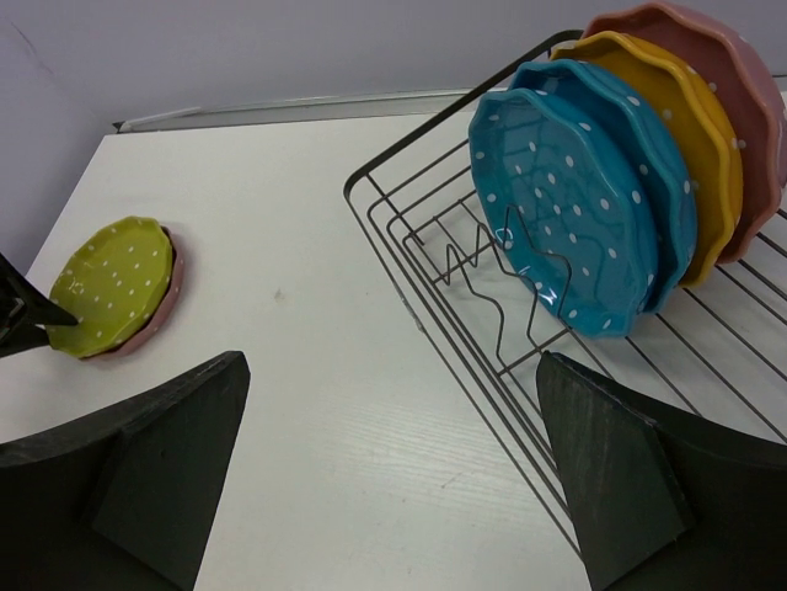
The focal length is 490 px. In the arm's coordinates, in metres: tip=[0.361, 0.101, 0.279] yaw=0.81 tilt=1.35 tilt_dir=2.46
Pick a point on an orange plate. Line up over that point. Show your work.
Orange plate: at (712, 137)
Going straight down, the gripper lands at: (511, 475)
Offset right in the image ≈ 0.146 m
Offset up in the image ≈ 0.145 m
Image right, in the arm's axes = (cos(yaw), sin(yaw)) = (cos(0.81), sin(0.81)) = (0.689, 0.724)
Image up, in the arm's axes = (-sin(yaw), cos(yaw)) = (-0.724, 0.689)
Move = offset right × image right + offset up × image up = 0.146 × (0.689, 0.724) + 0.145 × (-0.724, 0.689) = (-0.004, 0.206) m
Target = tip + move = (0.361, 0.101) + (-0.004, 0.206) = (0.357, 0.307) m
Distance to move = √((-0.004)² + 0.206²) = 0.206 m
Lined up to begin with (within 0.02 m)? 0.206 ≥ 0.02, so no
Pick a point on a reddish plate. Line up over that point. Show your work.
Reddish plate: at (738, 80)
Going straight down, the gripper lands at: (511, 475)
Offset right in the image ≈ 0.166 m
Offset up in the image ≈ 0.176 m
Image right, in the arm's axes = (cos(yaw), sin(yaw)) = (cos(0.81), sin(0.81)) = (0.689, 0.724)
Image up, in the arm's axes = (-sin(yaw), cos(yaw)) = (-0.724, 0.689)
Move = offset right × image right + offset up × image up = 0.166 × (0.689, 0.724) + 0.176 × (-0.724, 0.689) = (-0.013, 0.241) m
Target = tip + move = (0.361, 0.101) + (-0.013, 0.241) = (0.348, 0.342) m
Distance to move = √((-0.013)² + 0.241²) = 0.241 m
Lined up to begin with (within 0.02 m)? 0.241 ≥ 0.02, so no
